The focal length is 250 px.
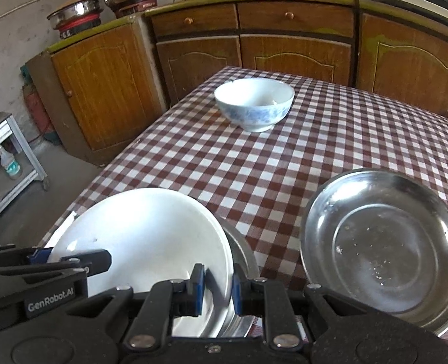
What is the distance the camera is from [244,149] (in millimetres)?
372

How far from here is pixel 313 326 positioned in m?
0.068

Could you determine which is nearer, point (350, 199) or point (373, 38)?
point (350, 199)

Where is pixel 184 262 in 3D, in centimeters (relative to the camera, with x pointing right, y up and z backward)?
(-2.8, -5.7, -16.6)

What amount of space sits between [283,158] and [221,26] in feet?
2.106

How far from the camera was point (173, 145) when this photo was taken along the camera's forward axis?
0.394 meters

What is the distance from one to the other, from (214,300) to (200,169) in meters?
0.243

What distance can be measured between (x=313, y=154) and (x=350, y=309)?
31.0 cm

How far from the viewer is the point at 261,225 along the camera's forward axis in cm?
27.1

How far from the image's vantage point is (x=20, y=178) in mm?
969

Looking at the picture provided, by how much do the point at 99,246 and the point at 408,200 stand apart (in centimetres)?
33.9

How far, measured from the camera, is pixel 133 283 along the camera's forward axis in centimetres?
17.1

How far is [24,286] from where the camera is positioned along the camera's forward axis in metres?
0.077

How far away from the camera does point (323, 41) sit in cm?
61.6

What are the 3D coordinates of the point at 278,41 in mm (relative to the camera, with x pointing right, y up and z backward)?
(178, 455, -683)

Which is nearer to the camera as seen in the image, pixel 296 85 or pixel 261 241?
pixel 261 241

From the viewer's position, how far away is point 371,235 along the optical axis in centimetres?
23.4

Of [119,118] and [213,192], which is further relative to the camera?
[119,118]

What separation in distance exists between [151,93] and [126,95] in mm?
111

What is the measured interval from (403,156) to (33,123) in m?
2.095

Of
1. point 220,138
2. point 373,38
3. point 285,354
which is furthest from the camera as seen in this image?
point 373,38

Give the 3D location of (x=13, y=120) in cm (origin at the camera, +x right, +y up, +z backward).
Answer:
(-100.2, 33.5, -83.2)

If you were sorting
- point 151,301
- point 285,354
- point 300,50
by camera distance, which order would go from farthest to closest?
point 300,50
point 151,301
point 285,354
